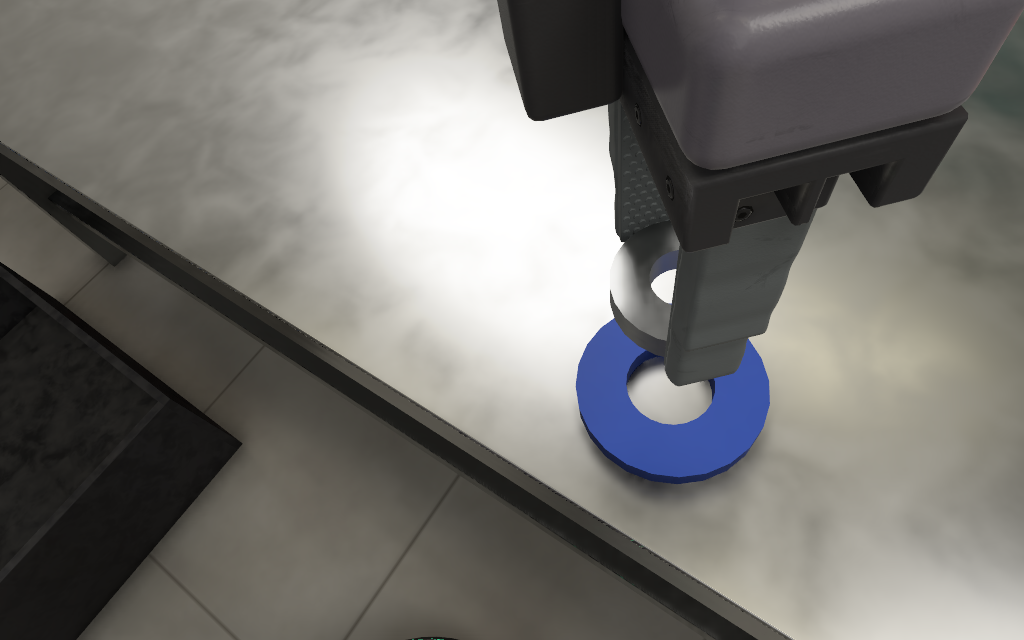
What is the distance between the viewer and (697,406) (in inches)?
13.16

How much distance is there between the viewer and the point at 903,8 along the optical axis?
81 millimetres

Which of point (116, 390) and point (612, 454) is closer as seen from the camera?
point (612, 454)

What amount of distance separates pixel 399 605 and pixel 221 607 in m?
0.359

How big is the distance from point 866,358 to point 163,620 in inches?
53.50

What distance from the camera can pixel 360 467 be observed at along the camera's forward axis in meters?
1.307

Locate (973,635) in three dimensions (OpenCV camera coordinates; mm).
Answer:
(198, 135, 266)

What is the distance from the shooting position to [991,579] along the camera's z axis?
0.902 feet

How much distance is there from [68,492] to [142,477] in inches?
12.32

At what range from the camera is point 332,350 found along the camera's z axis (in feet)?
1.272

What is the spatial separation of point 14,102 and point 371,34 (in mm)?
343

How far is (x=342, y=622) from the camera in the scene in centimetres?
116.0

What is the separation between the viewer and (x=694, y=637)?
1062 millimetres

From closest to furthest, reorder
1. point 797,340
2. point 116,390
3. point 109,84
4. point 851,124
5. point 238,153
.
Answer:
point 851,124 < point 797,340 < point 238,153 < point 109,84 < point 116,390

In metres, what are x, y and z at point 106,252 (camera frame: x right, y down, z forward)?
(-1.089, -0.181, 1.667)

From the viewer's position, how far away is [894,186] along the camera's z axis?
0.113 meters

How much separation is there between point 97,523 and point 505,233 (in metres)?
1.132

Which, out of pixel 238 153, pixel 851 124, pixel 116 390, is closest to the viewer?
pixel 851 124

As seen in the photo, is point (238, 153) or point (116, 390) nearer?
point (238, 153)

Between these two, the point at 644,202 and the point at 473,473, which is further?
the point at 473,473

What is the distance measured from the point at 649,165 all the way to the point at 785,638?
247mm

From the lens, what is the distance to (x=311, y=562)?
1.224m

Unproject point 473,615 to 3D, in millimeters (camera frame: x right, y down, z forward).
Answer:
(-70, 538, 1131)
